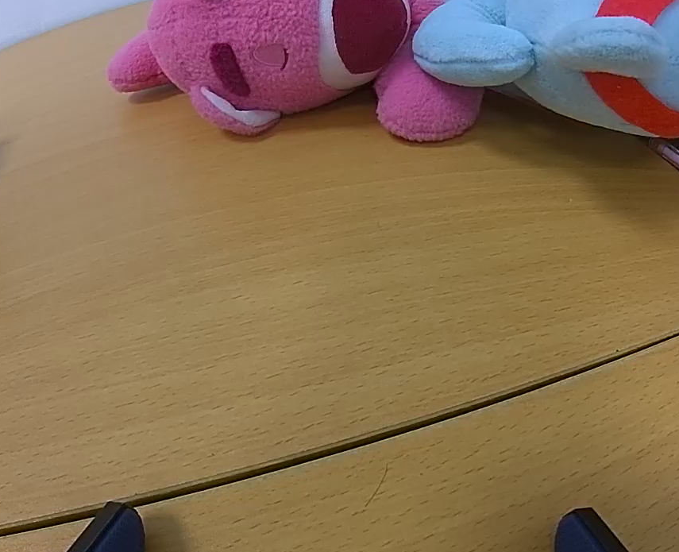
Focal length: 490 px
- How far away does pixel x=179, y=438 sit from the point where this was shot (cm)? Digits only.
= 11.7
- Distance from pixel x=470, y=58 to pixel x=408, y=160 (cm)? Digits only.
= 5.5
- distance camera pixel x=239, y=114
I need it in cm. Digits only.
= 22.4
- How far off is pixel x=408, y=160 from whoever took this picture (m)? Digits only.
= 0.214
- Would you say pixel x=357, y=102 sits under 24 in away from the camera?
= Yes
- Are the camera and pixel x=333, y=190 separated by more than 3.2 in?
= Yes
